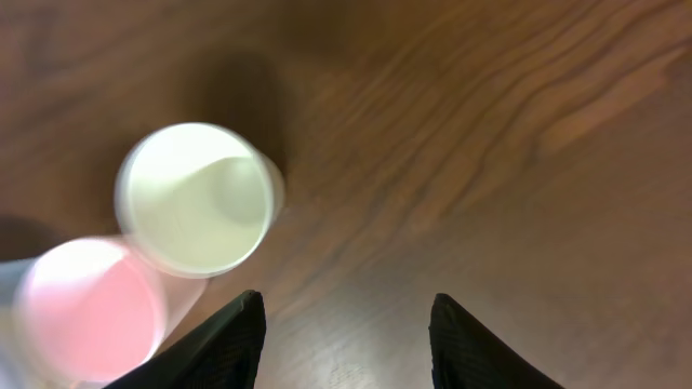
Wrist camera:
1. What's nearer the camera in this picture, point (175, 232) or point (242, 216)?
Point (175, 232), by the look of it.
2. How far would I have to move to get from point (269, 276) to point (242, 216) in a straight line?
Roughly 0.048 meters in a straight line.
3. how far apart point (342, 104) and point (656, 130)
Just about 0.220 meters.
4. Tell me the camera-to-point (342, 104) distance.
The camera is 0.250 meters from point (342, 104).
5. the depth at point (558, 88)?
0.243 meters from the camera.
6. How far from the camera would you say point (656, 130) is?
Somewhere near 0.242 meters.
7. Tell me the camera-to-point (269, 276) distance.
Point (269, 276) sits about 0.260 meters away.
